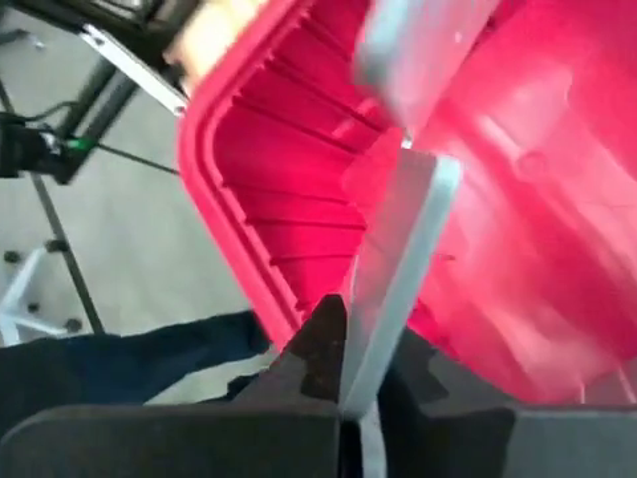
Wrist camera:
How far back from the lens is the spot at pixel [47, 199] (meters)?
The camera sees the spot at pixel [47, 199] at a depth of 2.07 m.
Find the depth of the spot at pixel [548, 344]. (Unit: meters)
The spot at pixel [548, 344] has a depth from the camera of 0.33 m.
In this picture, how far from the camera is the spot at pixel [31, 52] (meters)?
The camera is separated from the spot at pixel [31, 52] by 2.15 m.
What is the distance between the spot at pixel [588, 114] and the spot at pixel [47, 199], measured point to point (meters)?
From the spot at pixel [588, 114] to the spot at pixel [47, 199] it is 2.33 m.
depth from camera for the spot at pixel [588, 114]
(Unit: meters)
From where the picture was taken, the spot at pixel [588, 114] is about 0.32 m away.
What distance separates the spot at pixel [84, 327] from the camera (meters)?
From where the picture was taken, the spot at pixel [84, 327] is about 1.93 m away.
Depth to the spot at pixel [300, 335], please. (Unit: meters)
The depth of the spot at pixel [300, 335] is 0.08 m.
